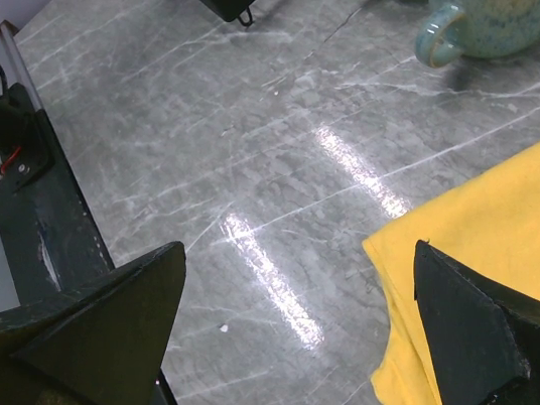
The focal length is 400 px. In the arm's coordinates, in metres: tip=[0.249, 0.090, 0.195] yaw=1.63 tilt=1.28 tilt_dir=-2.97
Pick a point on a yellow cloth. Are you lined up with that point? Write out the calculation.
Yellow cloth: at (525, 236)
Spot straight below the gripper: (386, 310)
Offset right in the image: about 0.104 m
Offset up in the image: about 0.043 m
Image right, in the arm's axes = (cos(yaw), sin(yaw)) = (cos(1.63), sin(1.63)) = (-0.059, 0.998)
Image up, in the arm's axes = (-sin(yaw), cos(yaw)) = (-0.998, -0.059)
Move = offset right * image right + offset up * image up = 0.104 * (-0.059, 0.998) + 0.043 * (-0.998, -0.059) = (-0.049, 0.101) m
New position = tip + move = (0.249, 0.090) + (-0.049, 0.101) = (0.200, 0.191) m
Distance to move = sqrt((-0.049)^2 + 0.101^2) = 0.112 m
Lined up (within 0.02 m)? 0.112 >= 0.02, so no
